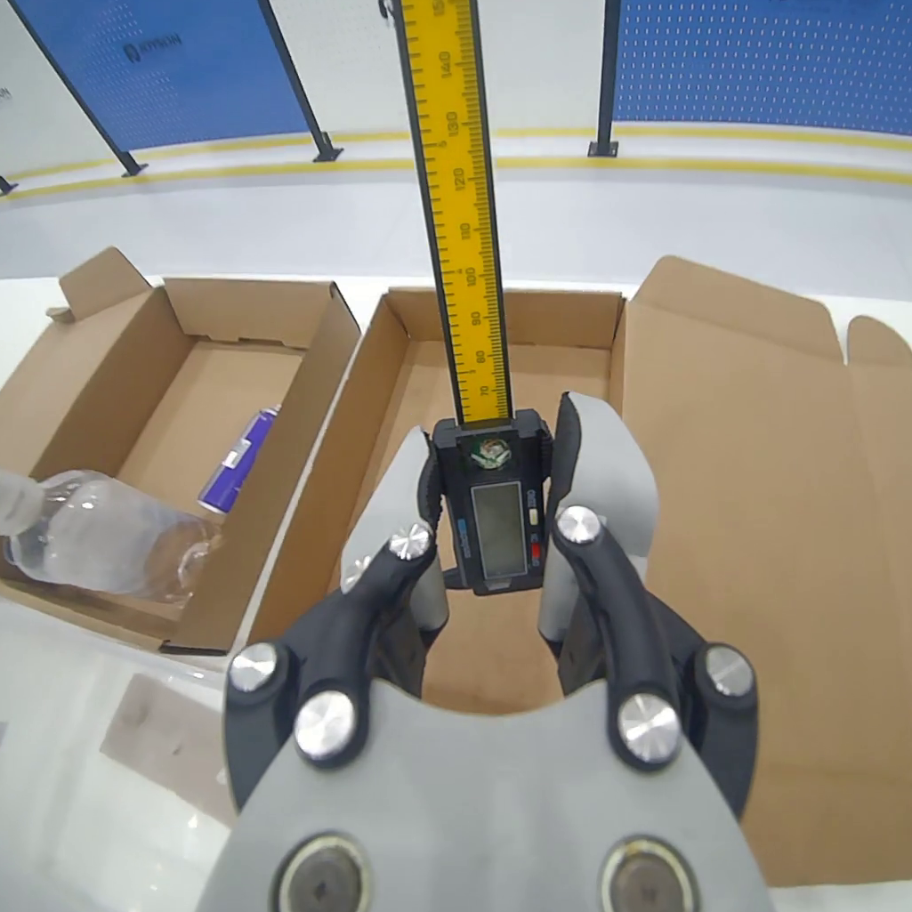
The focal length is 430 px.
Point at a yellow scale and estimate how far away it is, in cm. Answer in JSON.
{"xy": [439, 47], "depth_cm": 8.2}
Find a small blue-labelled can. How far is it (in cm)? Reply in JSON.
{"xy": [218, 495], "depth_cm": 32.8}
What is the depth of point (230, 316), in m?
0.44
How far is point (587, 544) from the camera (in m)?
0.08
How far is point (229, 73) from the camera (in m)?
2.03
